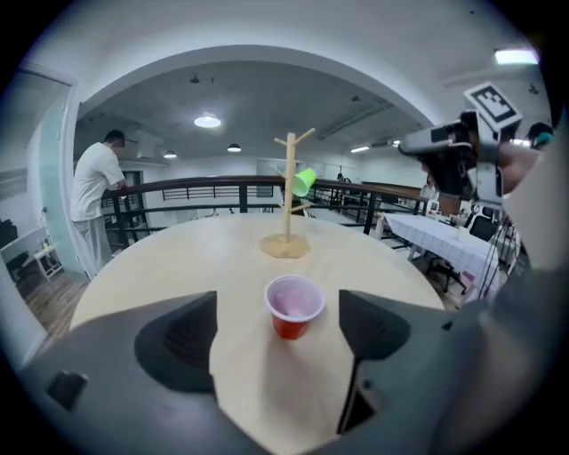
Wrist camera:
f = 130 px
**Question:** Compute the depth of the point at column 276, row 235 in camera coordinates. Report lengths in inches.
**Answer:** 19.1 in or so.

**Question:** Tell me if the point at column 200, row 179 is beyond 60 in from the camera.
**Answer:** no

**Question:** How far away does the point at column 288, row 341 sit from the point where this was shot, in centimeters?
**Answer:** I'd say 15.0 cm.

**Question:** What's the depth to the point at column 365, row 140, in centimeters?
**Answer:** 459.0 cm.

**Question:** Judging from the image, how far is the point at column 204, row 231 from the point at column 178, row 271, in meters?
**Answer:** Around 0.258 m.

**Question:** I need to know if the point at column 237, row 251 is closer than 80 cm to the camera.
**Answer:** yes

